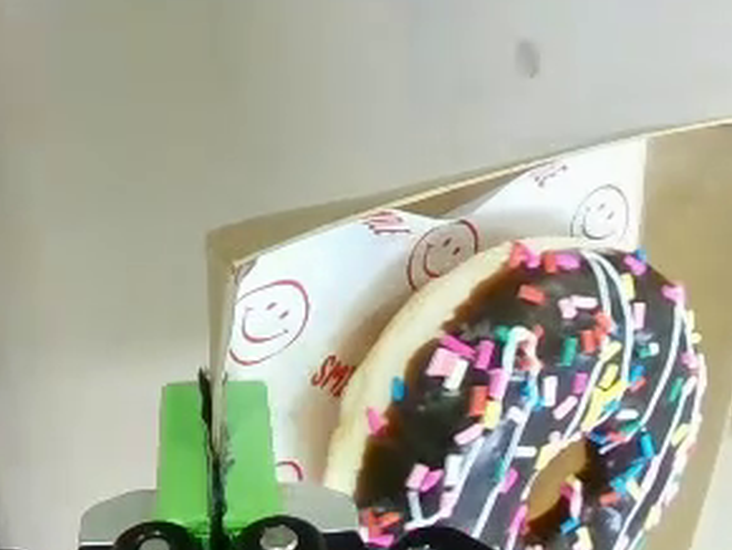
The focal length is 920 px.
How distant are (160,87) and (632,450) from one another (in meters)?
0.227

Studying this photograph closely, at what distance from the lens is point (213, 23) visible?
1.091 ft

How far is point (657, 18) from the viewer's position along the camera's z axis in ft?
1.290

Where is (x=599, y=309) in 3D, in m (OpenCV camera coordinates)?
(0.045, 0.007, 0.173)

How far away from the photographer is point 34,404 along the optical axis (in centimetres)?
37.1

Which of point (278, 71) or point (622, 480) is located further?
point (278, 71)

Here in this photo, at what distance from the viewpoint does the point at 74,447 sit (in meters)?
0.385

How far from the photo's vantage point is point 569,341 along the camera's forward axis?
6.71 inches

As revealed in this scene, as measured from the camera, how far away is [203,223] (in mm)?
362

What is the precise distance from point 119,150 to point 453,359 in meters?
0.218

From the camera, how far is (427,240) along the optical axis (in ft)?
0.524

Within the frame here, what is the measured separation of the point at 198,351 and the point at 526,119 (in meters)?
0.172

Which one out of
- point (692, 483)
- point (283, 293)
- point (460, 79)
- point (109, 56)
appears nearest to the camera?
point (283, 293)

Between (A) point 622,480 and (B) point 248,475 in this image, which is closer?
(B) point 248,475

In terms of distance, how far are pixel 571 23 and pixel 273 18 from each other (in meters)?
0.132

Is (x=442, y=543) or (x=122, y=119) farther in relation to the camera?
(x=122, y=119)

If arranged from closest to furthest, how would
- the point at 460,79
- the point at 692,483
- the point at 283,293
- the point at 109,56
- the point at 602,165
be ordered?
the point at 283,293 < the point at 602,165 < the point at 692,483 < the point at 109,56 < the point at 460,79

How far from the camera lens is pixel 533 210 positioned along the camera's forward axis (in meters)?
0.171

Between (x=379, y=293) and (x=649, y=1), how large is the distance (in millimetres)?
289

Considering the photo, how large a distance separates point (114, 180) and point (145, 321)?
0.063 meters

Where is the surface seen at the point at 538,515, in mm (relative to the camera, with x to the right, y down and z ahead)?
(38, 51, 189)

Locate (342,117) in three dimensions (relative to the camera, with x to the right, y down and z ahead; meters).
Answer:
(-0.009, -0.063, 0.363)

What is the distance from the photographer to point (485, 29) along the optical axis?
368 mm
